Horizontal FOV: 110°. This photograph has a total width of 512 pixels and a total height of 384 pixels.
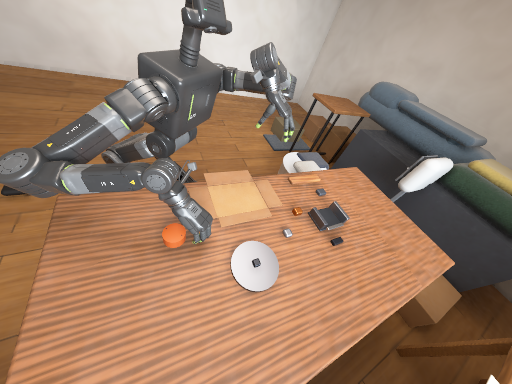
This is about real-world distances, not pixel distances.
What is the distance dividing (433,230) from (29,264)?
115.10 inches

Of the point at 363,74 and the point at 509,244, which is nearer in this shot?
the point at 509,244

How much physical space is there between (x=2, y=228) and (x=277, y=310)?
1.73 meters

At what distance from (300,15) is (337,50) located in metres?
0.85

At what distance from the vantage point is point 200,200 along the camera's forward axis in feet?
2.27

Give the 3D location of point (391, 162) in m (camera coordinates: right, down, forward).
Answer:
(1.368, -0.298, 1.829)

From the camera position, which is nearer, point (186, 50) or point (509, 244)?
point (186, 50)

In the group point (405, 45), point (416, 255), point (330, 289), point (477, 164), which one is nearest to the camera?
point (330, 289)

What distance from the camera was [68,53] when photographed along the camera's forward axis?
2310 millimetres

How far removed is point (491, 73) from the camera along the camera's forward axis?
5.964 feet

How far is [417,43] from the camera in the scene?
2.28 m

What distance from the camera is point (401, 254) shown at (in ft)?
2.65

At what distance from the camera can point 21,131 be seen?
5.301ft

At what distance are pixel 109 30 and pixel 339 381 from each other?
413.4cm

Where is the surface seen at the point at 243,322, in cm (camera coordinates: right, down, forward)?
(-3.3, 34.6, 48.0)

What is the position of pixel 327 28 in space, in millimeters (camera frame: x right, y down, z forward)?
(1296, -2964, 3286)

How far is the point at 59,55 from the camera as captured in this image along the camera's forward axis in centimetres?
229.4

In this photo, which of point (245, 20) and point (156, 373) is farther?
point (245, 20)

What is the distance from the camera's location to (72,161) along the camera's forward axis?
46.4 centimetres

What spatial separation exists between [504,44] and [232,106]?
3130 mm

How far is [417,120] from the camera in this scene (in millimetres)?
1962

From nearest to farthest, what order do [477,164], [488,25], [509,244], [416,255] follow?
[416,255] < [509,244] < [477,164] < [488,25]

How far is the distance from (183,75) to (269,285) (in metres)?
0.72
